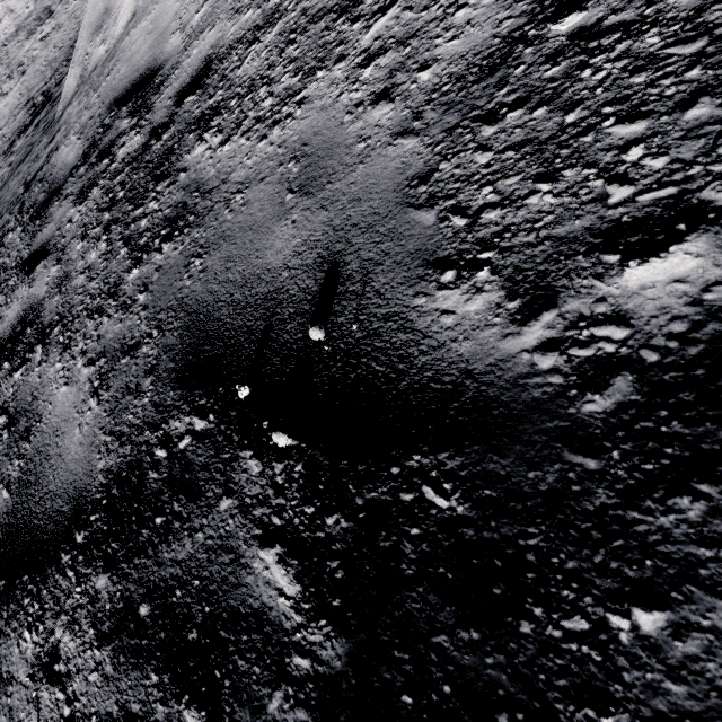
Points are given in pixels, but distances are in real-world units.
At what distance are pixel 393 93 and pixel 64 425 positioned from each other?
2200 millimetres

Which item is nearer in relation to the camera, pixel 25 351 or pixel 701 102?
pixel 701 102

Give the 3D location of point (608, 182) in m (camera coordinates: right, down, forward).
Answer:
(0.57, -0.41, 0.84)

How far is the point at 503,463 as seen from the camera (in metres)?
0.75

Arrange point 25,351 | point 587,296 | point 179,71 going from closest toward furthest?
point 587,296 < point 25,351 < point 179,71

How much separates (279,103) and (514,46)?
1201mm

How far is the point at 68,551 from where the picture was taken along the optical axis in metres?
1.46

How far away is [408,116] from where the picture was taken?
1.29m

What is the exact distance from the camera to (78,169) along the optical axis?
3777mm

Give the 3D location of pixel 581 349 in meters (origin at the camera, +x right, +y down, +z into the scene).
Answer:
(0.46, -0.02, 0.75)

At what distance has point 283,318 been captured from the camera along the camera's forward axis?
1.27 metres

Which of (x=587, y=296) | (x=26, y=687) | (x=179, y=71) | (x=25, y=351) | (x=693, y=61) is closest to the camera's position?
(x=587, y=296)

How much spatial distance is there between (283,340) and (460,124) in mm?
898

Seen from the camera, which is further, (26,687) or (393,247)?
(26,687)

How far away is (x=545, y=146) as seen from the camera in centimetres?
96

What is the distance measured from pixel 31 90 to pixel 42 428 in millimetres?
35893

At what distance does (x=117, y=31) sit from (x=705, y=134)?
7653 mm

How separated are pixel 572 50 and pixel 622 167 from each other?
1.53 ft

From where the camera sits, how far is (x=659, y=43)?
2.92 ft

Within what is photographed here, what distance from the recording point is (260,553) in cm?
98

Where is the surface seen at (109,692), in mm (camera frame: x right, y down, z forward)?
(-754, 995, 1085)

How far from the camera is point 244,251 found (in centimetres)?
156
